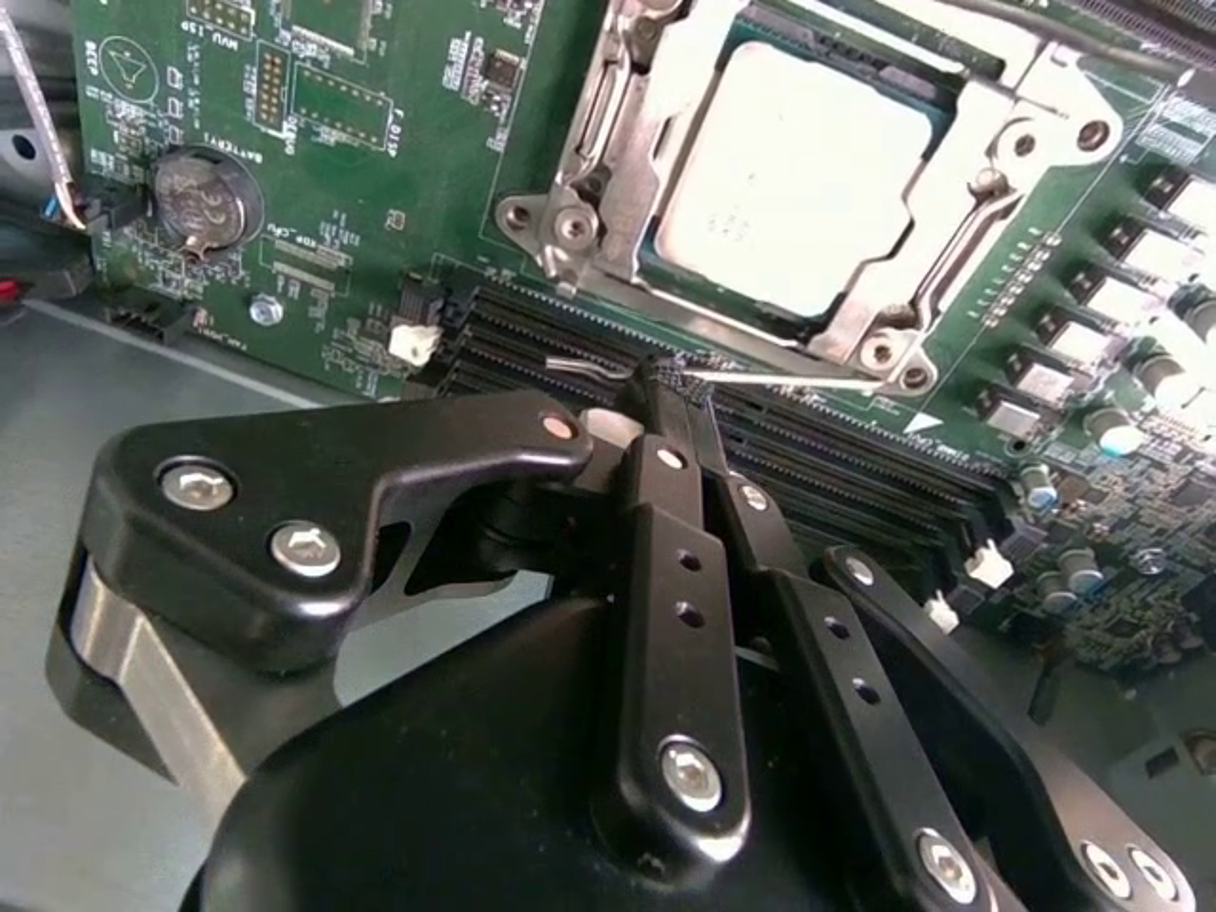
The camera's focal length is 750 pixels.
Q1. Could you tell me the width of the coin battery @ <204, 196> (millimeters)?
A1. About 25 mm, judging by the image.

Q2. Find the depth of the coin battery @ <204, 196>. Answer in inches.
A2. Around 6.4 in.

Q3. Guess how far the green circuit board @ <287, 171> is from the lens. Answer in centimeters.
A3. Maybe 16.2 cm.

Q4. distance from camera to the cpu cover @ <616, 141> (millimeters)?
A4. Depth: 142 mm.

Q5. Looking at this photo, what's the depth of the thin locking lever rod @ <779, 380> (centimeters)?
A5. I'd say 17.3 cm.

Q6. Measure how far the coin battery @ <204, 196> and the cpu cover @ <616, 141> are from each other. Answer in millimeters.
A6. Around 91 mm.

